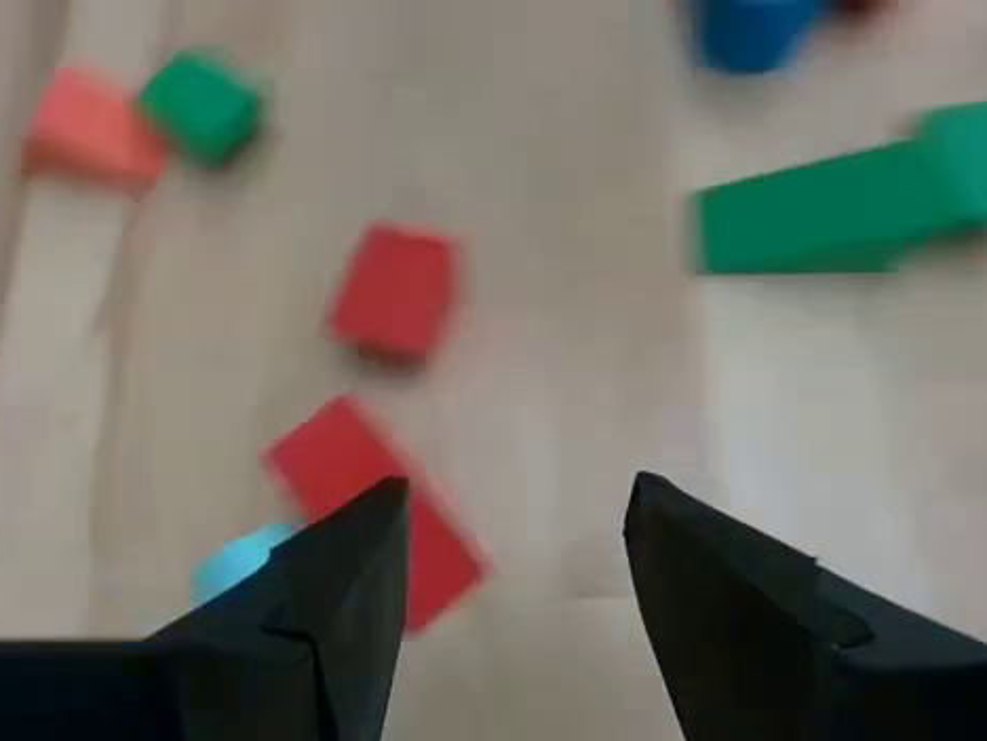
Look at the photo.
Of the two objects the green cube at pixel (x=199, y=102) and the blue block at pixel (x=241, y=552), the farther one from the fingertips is the green cube.
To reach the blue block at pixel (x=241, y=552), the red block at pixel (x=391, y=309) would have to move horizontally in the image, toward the left.
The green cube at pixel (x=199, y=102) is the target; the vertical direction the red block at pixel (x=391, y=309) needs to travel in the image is up.
